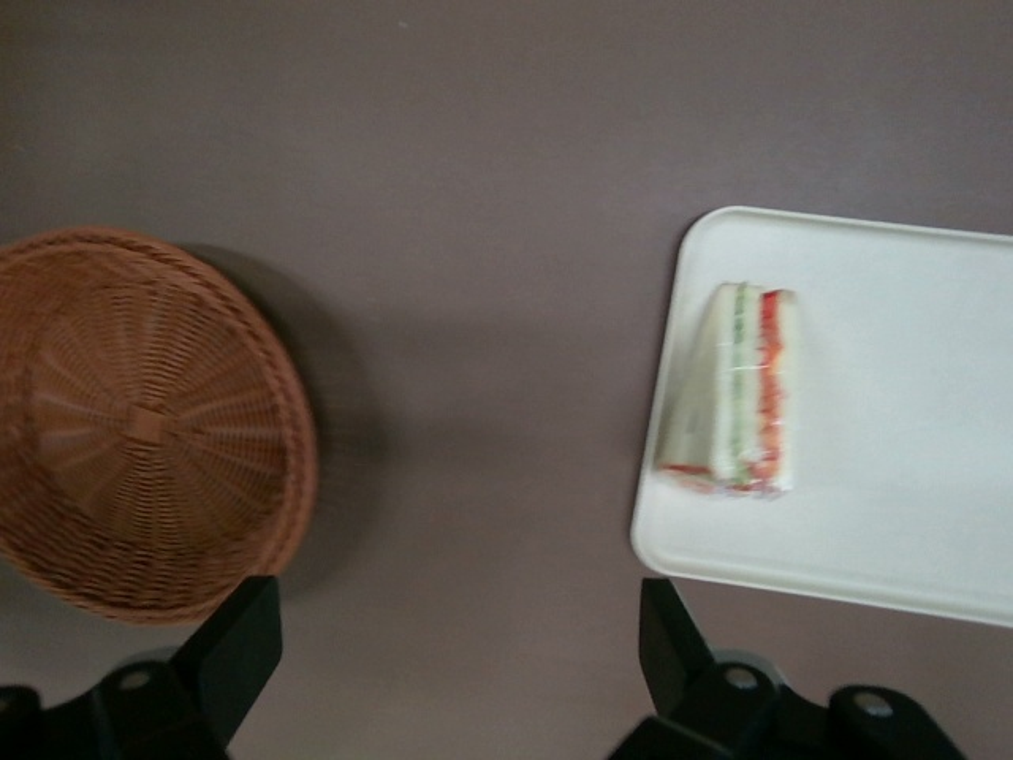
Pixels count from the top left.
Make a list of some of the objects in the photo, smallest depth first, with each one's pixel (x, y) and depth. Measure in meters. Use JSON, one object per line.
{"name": "wrapped sandwich", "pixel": [730, 425], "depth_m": 0.392}
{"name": "white plastic tray", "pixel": [902, 497], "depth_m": 0.435}
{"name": "brown wicker basket", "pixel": [159, 453], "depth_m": 0.479}

